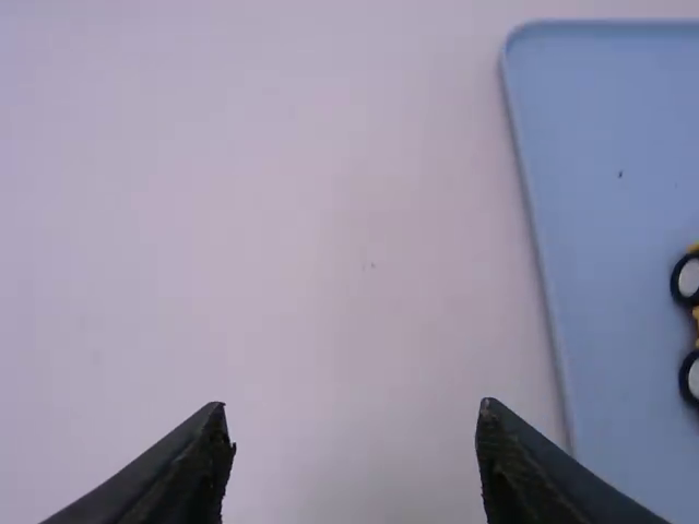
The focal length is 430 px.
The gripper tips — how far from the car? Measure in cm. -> I estimate 20.0 centimeters.
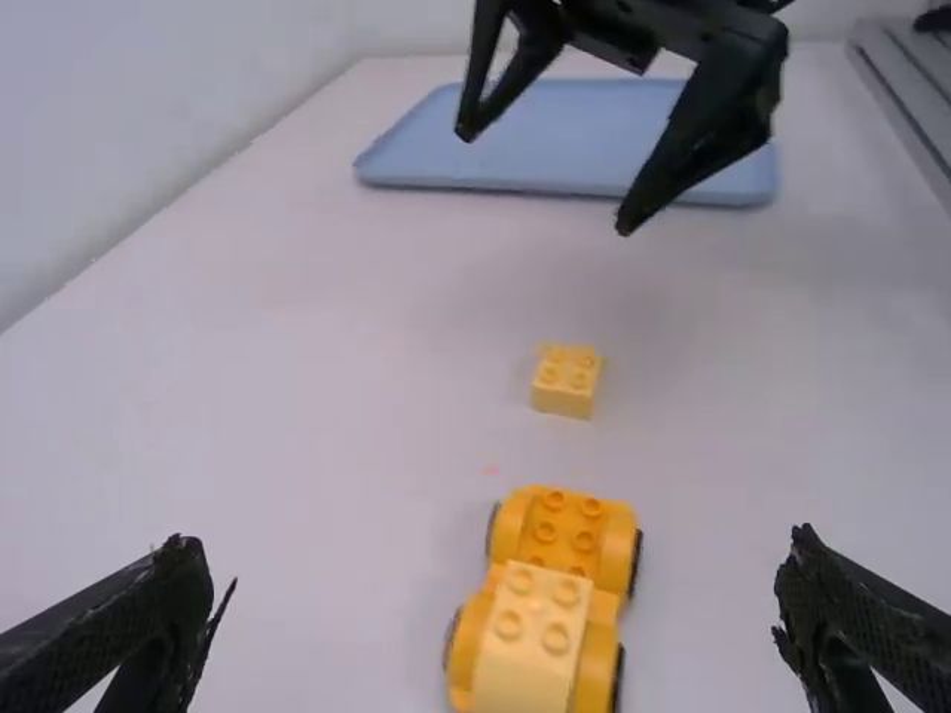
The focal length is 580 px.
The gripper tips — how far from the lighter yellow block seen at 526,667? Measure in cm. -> I estimate 11.0 centimeters.
